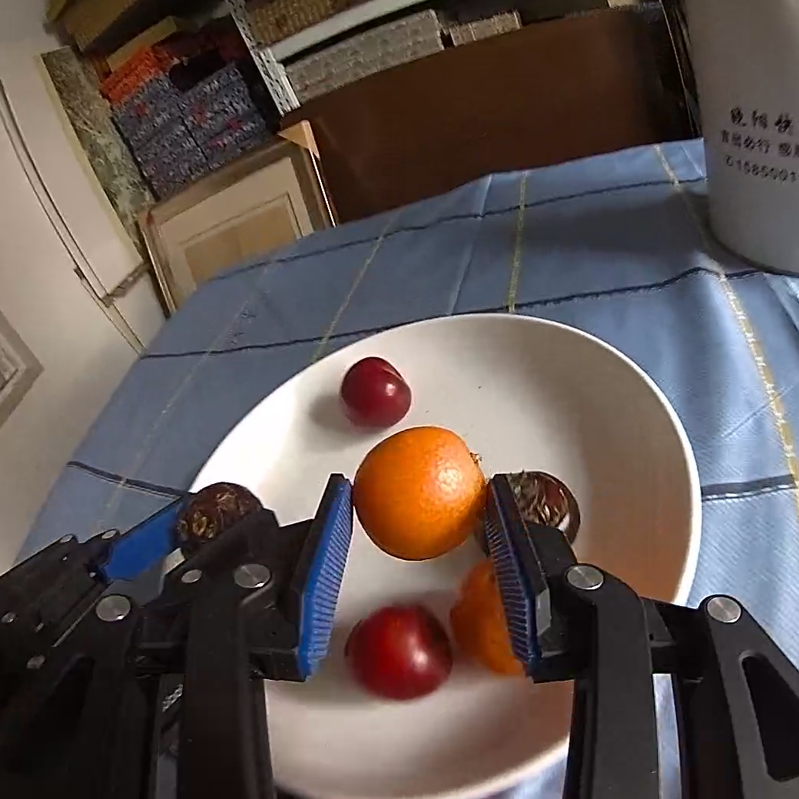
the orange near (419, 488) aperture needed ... 3.4 cm
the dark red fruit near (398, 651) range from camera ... 13.8 cm
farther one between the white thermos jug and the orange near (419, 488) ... the white thermos jug
